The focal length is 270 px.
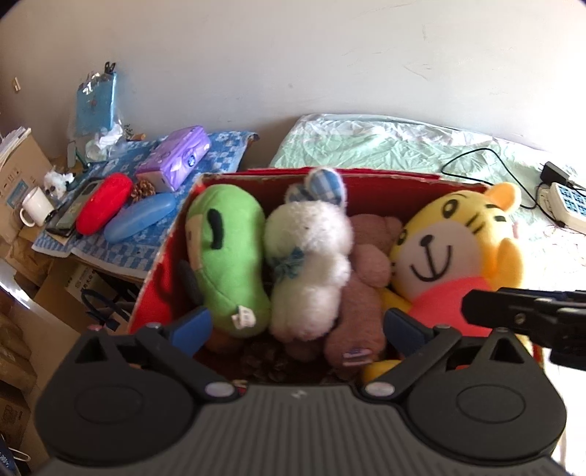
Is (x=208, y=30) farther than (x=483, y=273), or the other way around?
(x=208, y=30)

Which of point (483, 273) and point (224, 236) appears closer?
point (483, 273)

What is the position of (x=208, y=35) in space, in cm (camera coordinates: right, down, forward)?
(-22.0, -49.2, 47.6)

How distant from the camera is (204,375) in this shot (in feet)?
0.215

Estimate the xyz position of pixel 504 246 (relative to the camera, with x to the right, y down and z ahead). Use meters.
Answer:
(0.138, 0.002, 0.148)

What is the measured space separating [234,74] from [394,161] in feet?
1.417

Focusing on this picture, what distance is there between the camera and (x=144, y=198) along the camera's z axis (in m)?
0.469

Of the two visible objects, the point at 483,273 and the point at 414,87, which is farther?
the point at 414,87

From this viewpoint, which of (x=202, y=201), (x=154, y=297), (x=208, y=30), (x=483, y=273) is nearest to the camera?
(x=483, y=273)

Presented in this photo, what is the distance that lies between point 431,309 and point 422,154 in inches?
15.19

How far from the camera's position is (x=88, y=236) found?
42.9 centimetres

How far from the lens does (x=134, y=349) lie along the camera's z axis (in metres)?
0.077

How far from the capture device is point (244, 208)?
217 millimetres

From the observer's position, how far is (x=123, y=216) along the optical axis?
40.3 centimetres

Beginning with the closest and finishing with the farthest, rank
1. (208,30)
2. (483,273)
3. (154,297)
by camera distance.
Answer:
(483,273) < (154,297) < (208,30)

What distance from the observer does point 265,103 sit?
0.604 meters

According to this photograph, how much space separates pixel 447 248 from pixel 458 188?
78mm

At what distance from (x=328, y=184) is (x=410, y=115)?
44.7 cm

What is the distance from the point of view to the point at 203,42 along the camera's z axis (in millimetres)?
491

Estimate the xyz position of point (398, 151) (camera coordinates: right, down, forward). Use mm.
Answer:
(184, -176, 475)

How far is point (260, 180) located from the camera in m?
0.251

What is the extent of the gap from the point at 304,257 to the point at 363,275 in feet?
0.158

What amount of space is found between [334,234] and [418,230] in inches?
2.84
